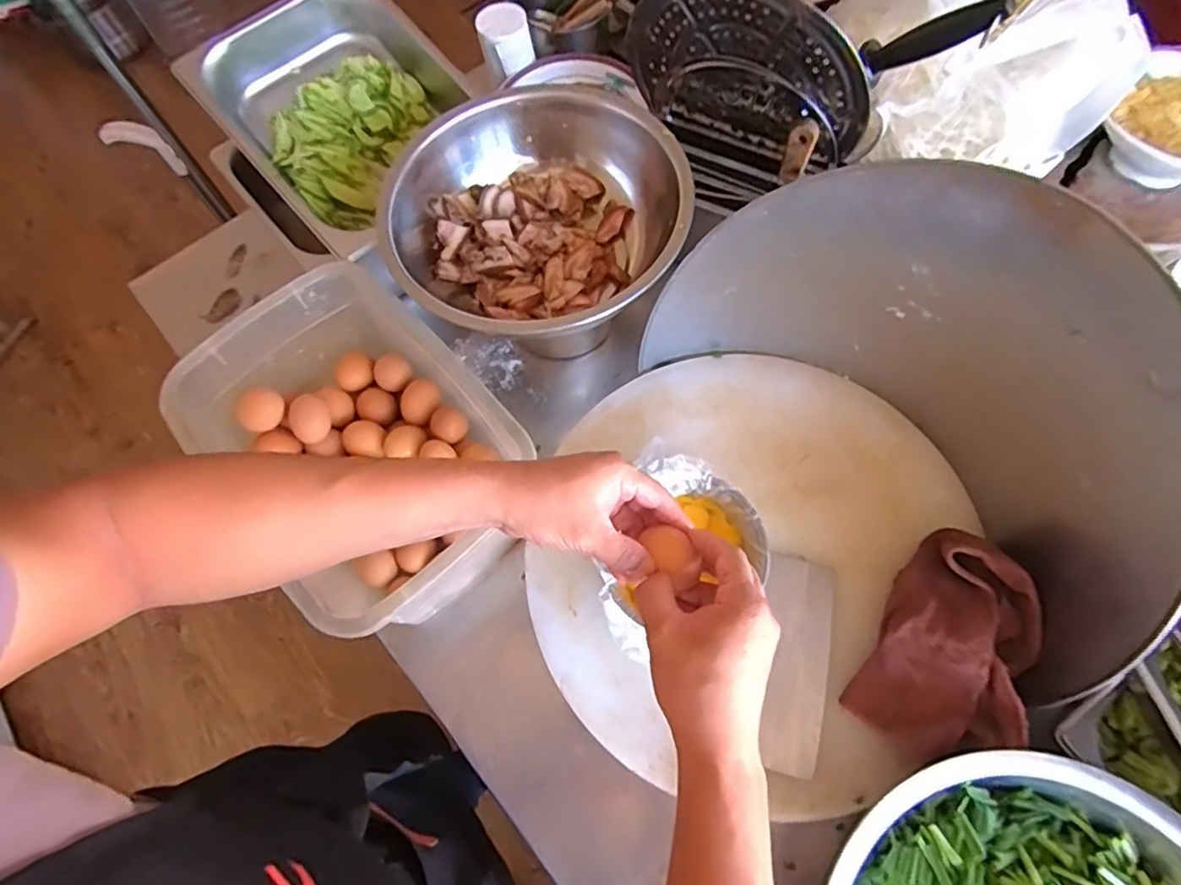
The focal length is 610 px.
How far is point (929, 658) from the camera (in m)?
0.532
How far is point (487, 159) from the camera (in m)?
0.609
